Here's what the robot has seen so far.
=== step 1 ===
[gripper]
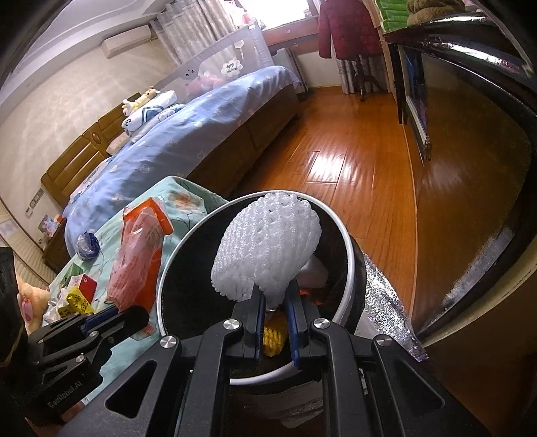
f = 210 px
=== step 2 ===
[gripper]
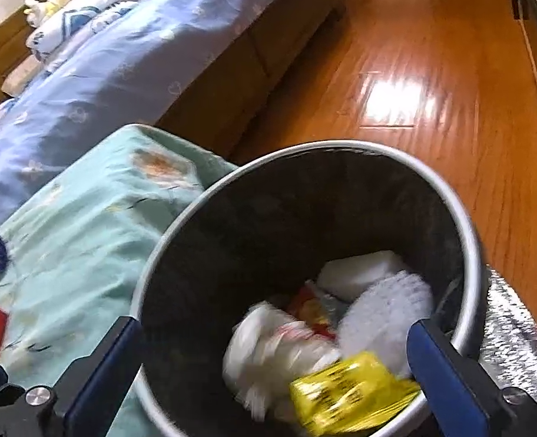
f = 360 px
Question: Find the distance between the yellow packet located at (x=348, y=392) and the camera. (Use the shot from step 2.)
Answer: around 17.4 centimetres

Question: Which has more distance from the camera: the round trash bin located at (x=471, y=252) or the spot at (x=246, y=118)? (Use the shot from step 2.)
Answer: the spot at (x=246, y=118)

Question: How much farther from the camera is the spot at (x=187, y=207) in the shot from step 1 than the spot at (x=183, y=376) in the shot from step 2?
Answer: 12.0 centimetres

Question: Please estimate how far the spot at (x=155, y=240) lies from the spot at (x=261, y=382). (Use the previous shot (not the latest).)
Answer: around 12.9 centimetres

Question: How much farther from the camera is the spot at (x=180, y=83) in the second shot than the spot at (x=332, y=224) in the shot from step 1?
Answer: 66.7 centimetres

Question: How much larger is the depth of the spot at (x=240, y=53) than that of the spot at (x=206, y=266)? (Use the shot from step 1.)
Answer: around 103.5 centimetres

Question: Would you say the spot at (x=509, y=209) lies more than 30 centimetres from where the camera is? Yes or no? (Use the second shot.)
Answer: yes

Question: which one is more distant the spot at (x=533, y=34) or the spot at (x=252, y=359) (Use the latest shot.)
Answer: the spot at (x=533, y=34)

